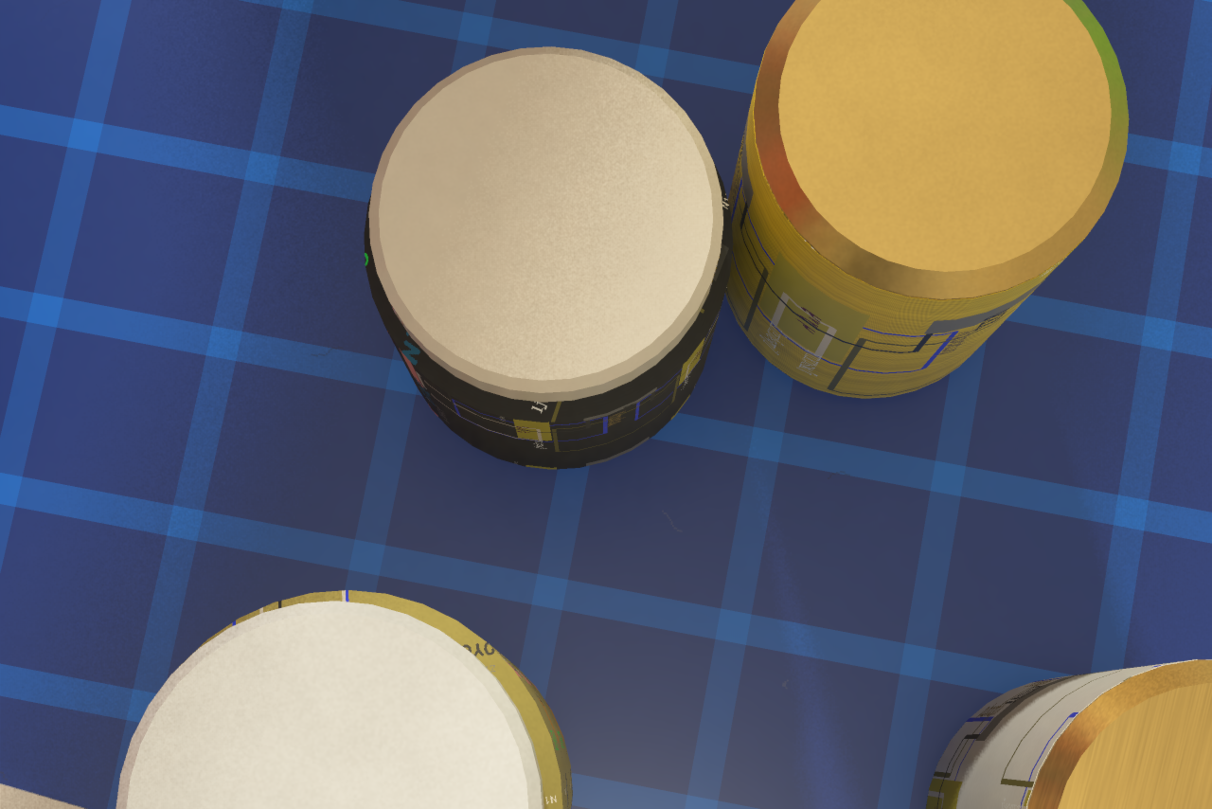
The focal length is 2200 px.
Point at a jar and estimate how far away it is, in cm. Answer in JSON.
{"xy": [549, 255], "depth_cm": 40.2}
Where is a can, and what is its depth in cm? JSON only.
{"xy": [916, 180], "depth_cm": 38.2}
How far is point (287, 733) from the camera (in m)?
0.339
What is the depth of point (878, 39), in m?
0.386
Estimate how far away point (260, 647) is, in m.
0.341
